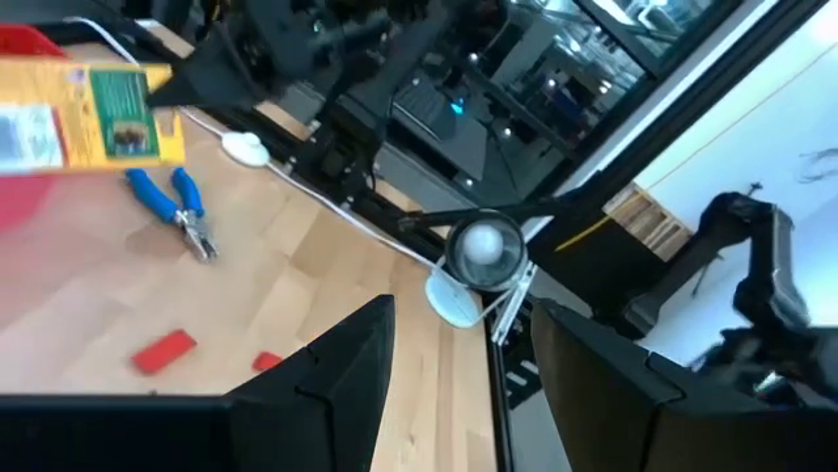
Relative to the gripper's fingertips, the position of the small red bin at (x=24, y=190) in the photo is higher.
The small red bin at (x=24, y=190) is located 40.3cm from the end effector's fingertips.
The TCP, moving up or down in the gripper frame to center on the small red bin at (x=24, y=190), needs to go 2.2cm down.
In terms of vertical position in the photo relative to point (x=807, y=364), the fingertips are further up.
